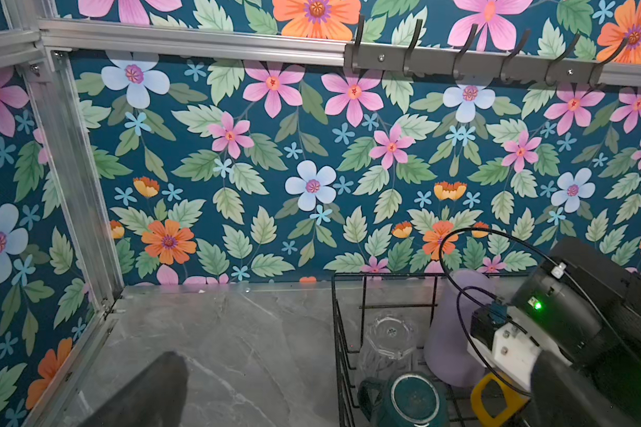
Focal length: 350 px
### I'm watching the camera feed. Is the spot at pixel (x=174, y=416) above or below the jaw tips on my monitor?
Below.

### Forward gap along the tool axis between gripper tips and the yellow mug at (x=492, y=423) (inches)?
Approximately 4.5 in.

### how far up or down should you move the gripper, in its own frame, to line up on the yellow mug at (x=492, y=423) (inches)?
9.1 in down.

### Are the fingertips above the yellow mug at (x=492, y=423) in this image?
Yes.

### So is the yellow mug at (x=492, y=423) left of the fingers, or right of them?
Right.

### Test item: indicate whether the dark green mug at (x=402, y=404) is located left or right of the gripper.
Right.

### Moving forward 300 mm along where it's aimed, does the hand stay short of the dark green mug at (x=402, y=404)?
No.

